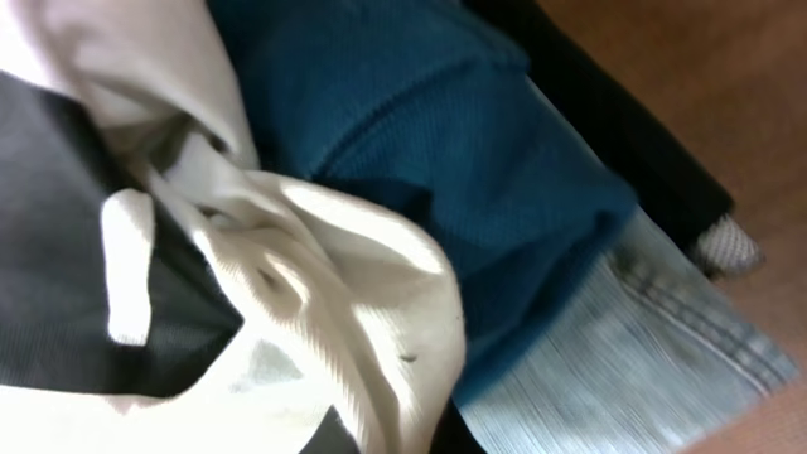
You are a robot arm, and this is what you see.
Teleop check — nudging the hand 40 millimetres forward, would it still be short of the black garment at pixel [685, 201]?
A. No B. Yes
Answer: B
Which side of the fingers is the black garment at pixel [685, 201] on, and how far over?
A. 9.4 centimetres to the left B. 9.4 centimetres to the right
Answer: B
